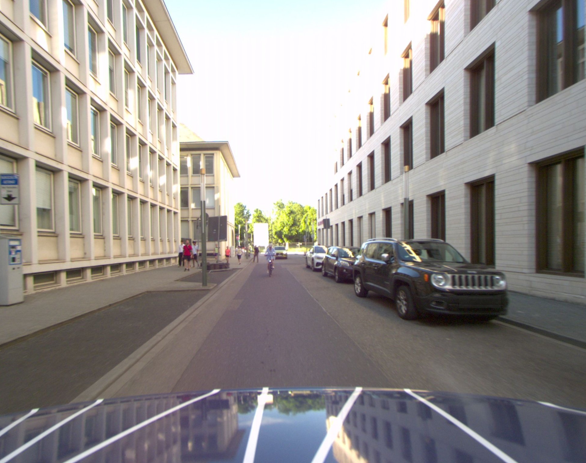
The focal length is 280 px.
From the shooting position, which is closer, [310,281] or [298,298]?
[298,298]

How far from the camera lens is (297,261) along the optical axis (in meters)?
28.5

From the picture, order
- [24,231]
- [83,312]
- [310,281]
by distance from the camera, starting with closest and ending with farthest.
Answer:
1. [83,312]
2. [24,231]
3. [310,281]

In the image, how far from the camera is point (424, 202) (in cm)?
1321

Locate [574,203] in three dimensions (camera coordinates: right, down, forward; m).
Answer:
(6.78, -0.65, 7.50)

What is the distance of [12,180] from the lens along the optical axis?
231 inches

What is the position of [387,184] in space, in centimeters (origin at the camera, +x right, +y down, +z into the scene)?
(546, -271, 1716)

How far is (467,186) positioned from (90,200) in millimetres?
13809

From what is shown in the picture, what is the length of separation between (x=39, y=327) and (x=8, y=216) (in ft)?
13.1

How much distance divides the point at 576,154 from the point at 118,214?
50.5 feet

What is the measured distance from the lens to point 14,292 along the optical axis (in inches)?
230

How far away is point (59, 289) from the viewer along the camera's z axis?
26.6 feet

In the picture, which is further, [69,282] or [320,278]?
[320,278]

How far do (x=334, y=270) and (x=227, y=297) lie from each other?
4.89 m

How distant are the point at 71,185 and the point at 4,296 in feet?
16.6

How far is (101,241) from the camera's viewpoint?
1066 cm

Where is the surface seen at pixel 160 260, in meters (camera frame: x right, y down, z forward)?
(-8.56, 1.87, 16.82)

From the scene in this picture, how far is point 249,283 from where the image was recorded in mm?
12300

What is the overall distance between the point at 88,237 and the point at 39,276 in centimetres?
256

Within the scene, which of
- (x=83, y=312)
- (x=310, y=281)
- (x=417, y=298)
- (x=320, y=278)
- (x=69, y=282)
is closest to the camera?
(x=417, y=298)

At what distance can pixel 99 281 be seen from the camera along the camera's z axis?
10213mm

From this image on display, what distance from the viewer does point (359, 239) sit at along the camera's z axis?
22500 mm

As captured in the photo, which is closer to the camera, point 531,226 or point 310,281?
point 531,226
